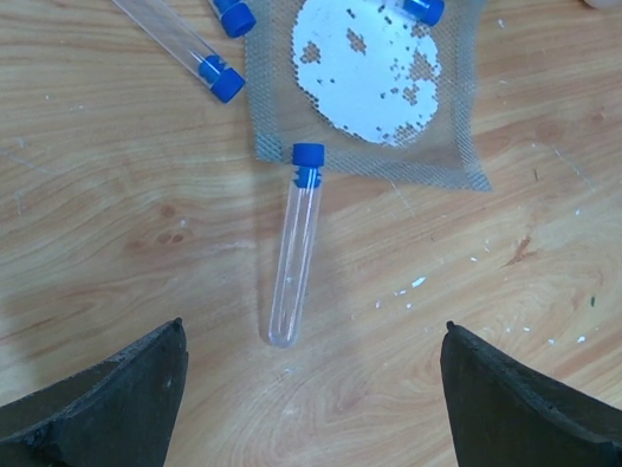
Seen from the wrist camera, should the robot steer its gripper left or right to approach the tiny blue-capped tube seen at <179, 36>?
left
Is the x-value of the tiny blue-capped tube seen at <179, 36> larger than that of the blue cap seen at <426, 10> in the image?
no
